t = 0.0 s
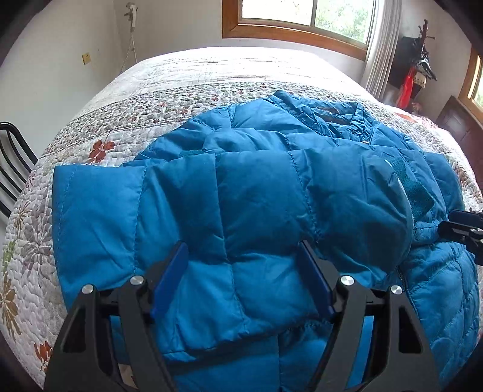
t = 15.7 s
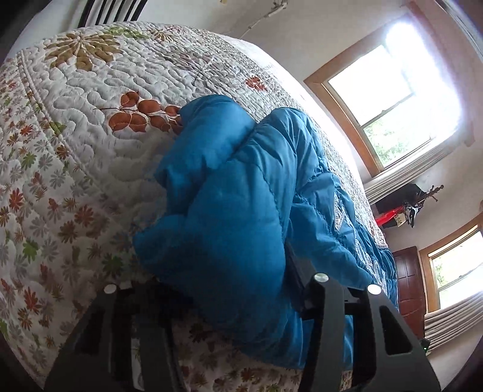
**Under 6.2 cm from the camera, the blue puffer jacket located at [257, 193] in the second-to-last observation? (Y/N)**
N.

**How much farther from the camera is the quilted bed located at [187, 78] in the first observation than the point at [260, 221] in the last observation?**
31.5 cm.

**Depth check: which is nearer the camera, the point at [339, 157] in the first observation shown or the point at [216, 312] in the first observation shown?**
The point at [216, 312] in the first observation shown.

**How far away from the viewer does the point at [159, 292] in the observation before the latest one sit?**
7.0 cm.

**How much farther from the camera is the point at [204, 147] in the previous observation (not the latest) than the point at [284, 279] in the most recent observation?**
6.7 cm.

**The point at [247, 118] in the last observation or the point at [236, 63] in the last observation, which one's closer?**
The point at [247, 118] in the last observation.

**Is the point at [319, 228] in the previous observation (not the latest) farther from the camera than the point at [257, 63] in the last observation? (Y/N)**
N.

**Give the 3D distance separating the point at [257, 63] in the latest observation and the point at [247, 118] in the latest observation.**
62.7 cm.

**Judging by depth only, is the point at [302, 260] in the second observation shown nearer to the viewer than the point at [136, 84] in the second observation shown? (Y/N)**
Y.

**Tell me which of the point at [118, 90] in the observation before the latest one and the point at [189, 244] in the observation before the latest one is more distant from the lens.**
The point at [118, 90] in the observation before the latest one.

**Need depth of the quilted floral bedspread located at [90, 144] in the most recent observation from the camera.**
9.9 cm.

